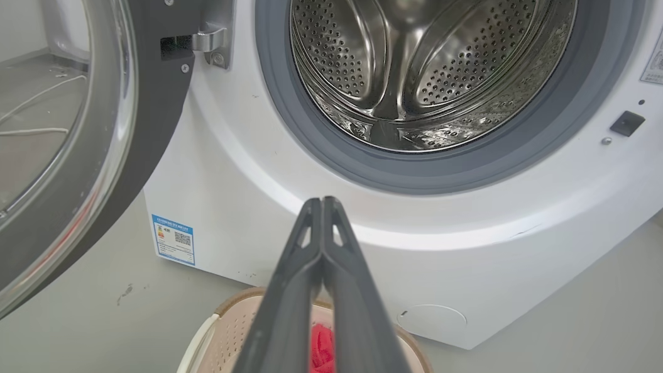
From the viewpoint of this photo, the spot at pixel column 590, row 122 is 0.300 m away.
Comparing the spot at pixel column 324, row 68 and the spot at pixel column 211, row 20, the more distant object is the spot at pixel column 324, row 68.
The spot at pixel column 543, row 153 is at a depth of 0.325 m.
